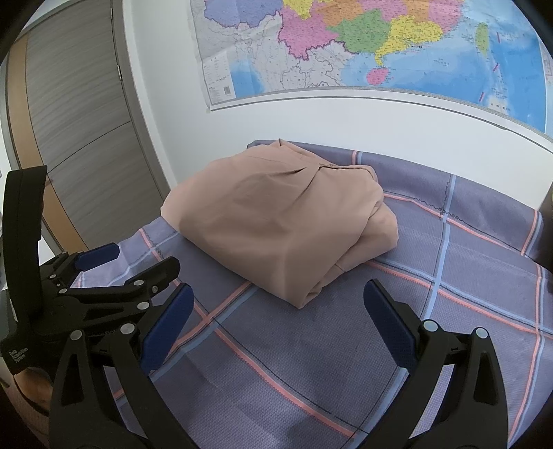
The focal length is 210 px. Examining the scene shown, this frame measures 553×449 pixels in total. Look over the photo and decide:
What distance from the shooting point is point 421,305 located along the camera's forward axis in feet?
0.447

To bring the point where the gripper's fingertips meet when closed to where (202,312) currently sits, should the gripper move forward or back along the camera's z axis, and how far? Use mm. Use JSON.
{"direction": "forward", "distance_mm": 41}

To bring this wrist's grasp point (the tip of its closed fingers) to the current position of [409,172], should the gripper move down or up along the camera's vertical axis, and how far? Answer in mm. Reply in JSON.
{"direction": "up", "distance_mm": 105}

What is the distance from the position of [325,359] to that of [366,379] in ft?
0.113

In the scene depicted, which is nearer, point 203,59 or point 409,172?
point 409,172

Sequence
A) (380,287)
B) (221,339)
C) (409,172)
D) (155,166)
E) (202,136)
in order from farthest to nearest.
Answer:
(155,166) > (202,136) > (409,172) > (221,339) > (380,287)

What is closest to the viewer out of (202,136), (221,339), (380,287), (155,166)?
(380,287)

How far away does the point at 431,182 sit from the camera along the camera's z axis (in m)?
0.206

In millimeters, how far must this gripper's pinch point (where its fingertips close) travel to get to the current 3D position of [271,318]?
48

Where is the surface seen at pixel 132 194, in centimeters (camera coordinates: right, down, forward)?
(-80.2, -17.4, 99.0)

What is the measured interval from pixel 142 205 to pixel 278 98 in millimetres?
1055

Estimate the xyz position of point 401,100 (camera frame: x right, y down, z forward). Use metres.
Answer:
(0.157, -0.156, 0.196)

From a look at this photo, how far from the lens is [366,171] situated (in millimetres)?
242

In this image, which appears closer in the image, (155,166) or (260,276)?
(260,276)

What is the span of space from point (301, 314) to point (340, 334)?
3.5 cm

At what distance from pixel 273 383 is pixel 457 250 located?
0.699ft

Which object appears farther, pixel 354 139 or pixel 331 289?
pixel 354 139

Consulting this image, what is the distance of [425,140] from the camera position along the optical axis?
0.201 meters

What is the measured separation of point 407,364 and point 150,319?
0.109m

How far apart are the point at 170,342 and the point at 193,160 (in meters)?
0.758

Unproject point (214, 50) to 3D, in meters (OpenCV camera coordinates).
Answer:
(-0.140, -0.403, 0.353)

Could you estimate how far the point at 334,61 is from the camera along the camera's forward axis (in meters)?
0.224

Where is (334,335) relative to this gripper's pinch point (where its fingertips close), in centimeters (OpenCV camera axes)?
(4.3, 4.5, 0.9)

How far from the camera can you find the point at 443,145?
0.606 feet

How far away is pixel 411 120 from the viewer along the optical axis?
202 mm

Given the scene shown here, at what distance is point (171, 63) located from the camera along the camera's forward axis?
0.490 m

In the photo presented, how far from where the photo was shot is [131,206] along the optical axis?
1.006 metres
